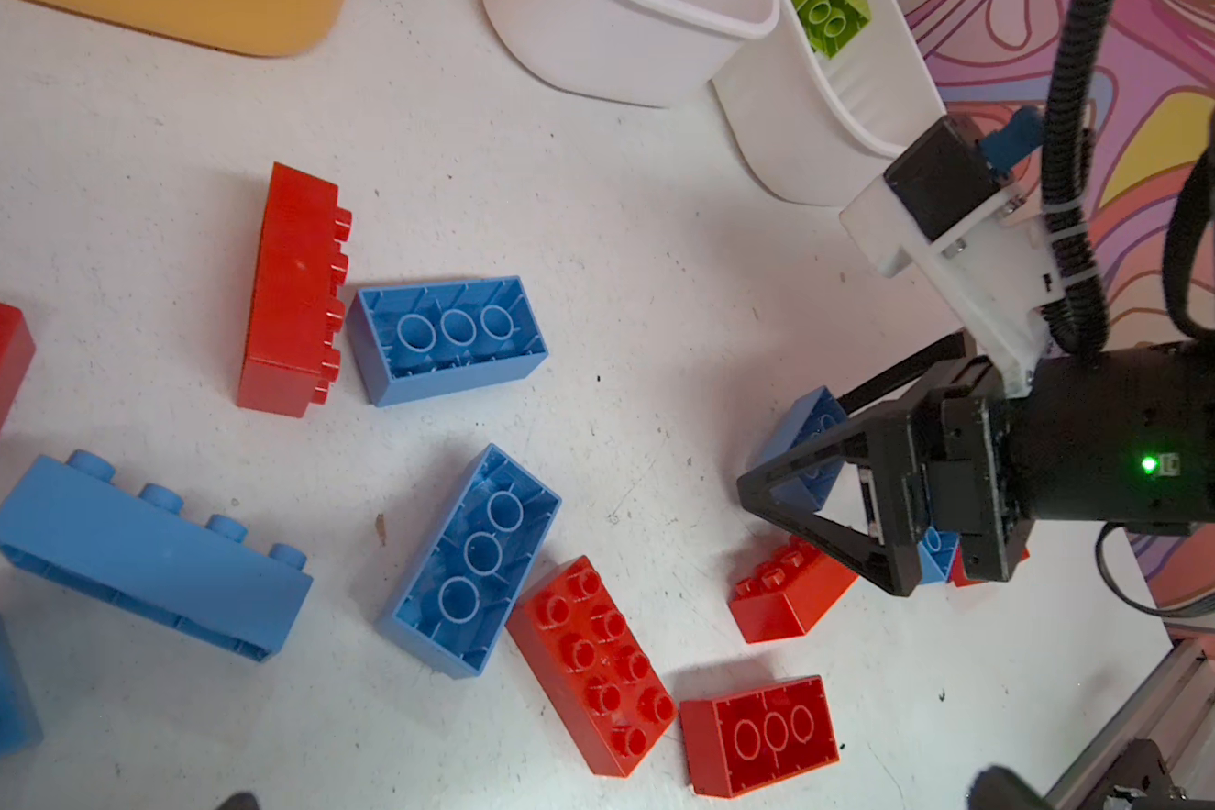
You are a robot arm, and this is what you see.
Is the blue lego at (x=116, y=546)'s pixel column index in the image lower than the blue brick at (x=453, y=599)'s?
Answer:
Yes.
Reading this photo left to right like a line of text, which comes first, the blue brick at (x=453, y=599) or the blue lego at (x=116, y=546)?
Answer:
The blue lego.
